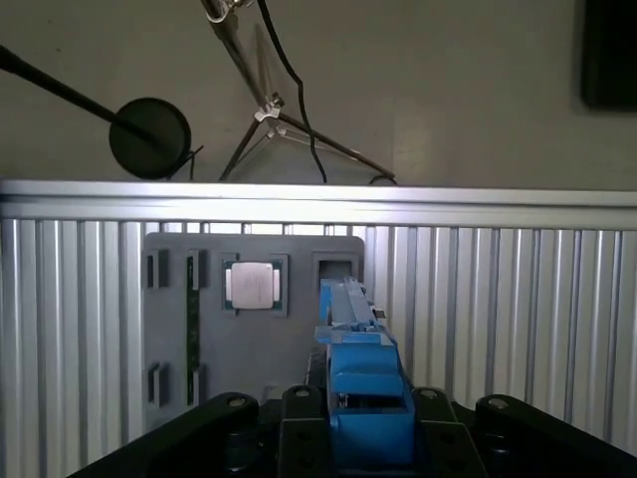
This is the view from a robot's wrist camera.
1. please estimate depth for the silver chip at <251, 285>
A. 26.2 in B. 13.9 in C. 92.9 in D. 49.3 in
B
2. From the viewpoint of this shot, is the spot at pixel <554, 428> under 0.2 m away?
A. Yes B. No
A
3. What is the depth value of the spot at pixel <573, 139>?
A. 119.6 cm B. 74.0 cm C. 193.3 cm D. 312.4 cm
A
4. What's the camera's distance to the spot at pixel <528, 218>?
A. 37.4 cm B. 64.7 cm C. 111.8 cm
A
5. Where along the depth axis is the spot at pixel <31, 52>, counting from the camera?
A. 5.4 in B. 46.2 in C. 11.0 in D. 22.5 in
B
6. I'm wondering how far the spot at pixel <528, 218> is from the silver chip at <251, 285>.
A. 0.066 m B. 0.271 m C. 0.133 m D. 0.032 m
B
